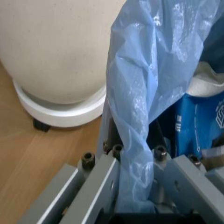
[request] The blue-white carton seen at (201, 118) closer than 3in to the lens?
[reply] no
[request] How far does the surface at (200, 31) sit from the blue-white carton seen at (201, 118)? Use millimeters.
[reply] 96
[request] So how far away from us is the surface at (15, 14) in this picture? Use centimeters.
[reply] 28.4
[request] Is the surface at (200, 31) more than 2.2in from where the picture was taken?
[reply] yes
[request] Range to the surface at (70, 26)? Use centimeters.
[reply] 30.2
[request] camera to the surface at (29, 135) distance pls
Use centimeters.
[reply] 55.5
